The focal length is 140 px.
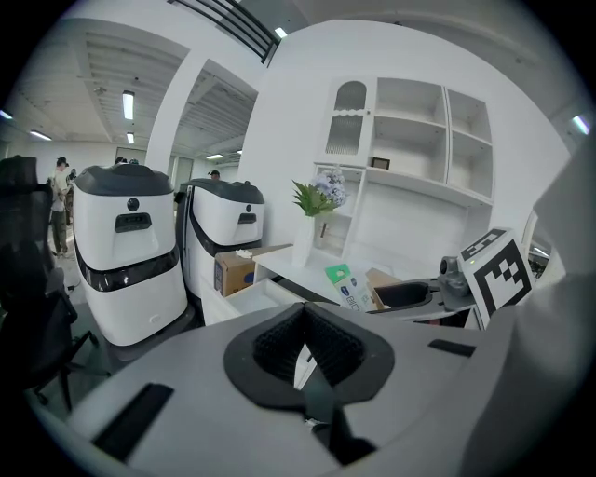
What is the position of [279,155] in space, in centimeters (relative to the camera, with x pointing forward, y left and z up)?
(118.7, 18.5, 75.7)

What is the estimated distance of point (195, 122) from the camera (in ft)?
7.20

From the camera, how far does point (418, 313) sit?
0.10m

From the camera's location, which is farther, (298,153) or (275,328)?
(298,153)

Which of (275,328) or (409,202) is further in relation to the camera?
(409,202)

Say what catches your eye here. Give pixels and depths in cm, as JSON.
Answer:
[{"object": "box", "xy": [349, 284], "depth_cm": 16.6}]

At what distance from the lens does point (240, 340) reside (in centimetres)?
5.9

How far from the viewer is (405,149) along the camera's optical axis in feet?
2.28

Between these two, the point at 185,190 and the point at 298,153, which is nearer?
the point at 185,190

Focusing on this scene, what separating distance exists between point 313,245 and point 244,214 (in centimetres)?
50.1

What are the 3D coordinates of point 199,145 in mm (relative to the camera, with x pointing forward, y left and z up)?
(3570, 3279, 2998)

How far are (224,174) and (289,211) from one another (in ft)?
16.70

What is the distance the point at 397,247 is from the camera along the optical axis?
2.620 feet

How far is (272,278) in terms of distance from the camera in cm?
70.4

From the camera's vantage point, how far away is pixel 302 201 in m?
0.51

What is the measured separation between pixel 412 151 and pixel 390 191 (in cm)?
30.9

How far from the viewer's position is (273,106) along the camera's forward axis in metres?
1.18

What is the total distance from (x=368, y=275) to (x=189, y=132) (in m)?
4.82
